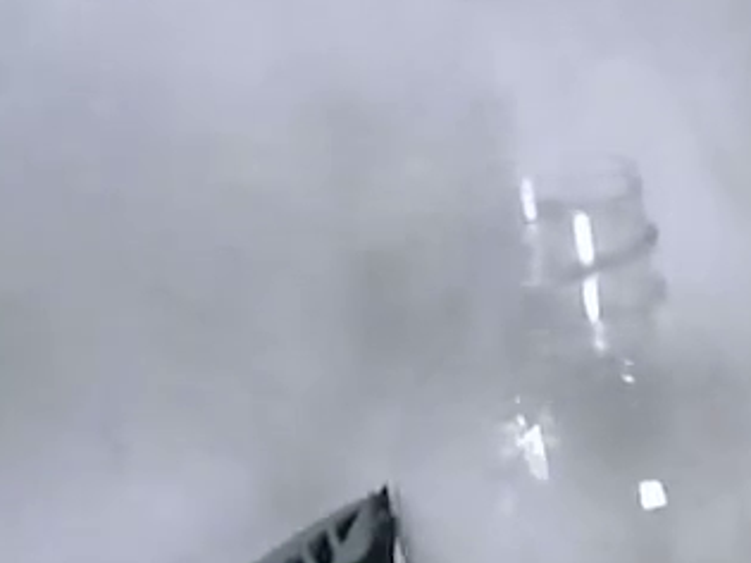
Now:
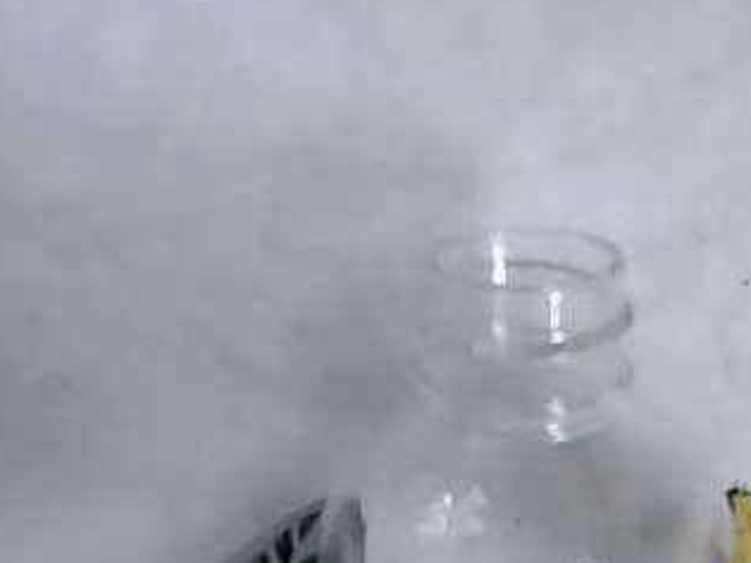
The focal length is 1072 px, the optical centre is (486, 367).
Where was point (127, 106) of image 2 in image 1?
[77, 55]
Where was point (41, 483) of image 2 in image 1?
out of view
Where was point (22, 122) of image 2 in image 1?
out of view
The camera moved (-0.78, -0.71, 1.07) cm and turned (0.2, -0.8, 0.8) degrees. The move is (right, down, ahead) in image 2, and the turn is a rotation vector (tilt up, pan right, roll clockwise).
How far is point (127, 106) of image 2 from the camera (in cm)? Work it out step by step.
In image 1: (77, 55)
Lens distortion: small
Corrected for the turn = (77, 55) rotated by (-0.2, 0.8, -0.8) degrees = (90, 66)
Disparity in y = 66 - 106 = -40 px
Pixels from centre = 66 - 367 = -301 px
Depth = (focal length × move down - pixels from centre × move ahead) / disparity = (1072 × (-0.71) - (-301) × 1.07) / (-40) = (-761.12 - (-322.07)) / (-40) = -439.05 / (-40) = 11.0 cm
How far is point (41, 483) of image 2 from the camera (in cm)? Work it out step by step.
In image 1: out of view, so can't triangulate
Estimated depth ≈ 13.2 cm
